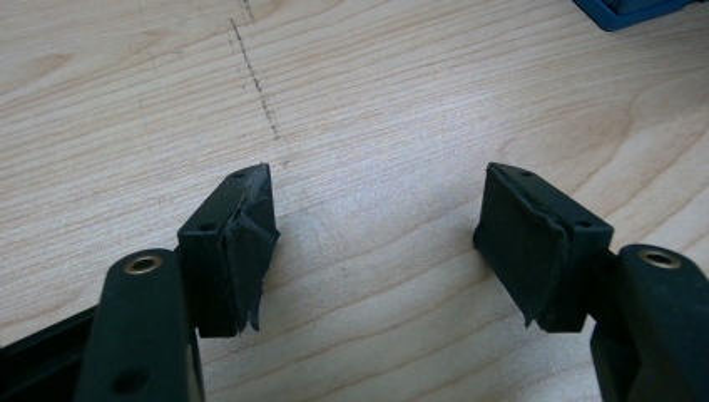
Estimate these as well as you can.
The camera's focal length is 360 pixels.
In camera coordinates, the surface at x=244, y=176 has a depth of 9.1 cm.
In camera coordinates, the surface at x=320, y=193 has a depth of 11.8 cm.
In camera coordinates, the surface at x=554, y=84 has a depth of 14.1 cm.
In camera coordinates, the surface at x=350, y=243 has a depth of 11.1 cm.
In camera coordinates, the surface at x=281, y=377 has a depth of 9.4 cm.
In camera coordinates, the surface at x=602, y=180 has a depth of 12.2 cm.
